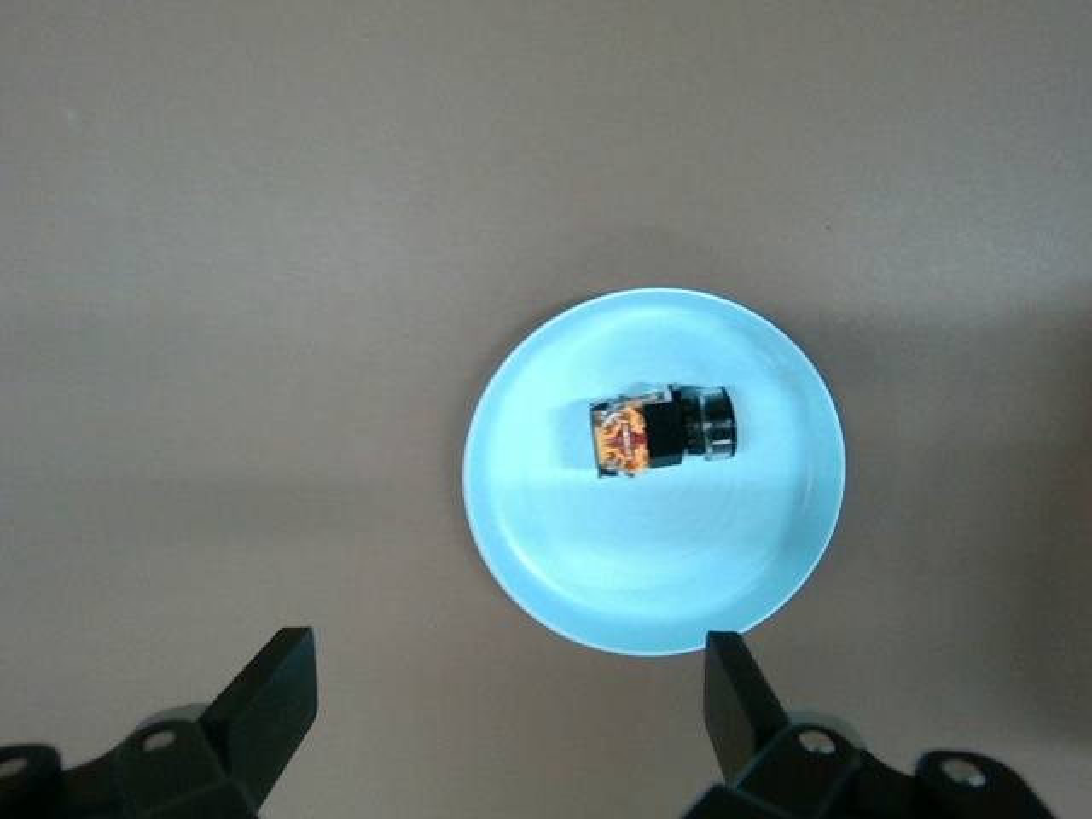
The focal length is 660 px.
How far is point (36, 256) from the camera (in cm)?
32.5
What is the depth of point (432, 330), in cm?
33.1
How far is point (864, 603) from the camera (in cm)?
35.6
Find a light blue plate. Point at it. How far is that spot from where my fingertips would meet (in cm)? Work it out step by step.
Where the fingertips would meet: pixel (509, 666), depth ≈ 16.4 cm
Light blue plate: pixel (645, 562), depth ≈ 34.6 cm
Ahead = object depth - fingertip depth = 34.6 - 16.4 = 18.2 cm
Right of the fingertips ≈ 6.0 cm
Down from the fingertips ≈ 1.4 cm
Distance = sqrt(ahead^2 + right^2 + down^2) = sqrt(18.2^2 + 6.0^2 + 1.4^2) = 19.2 cm
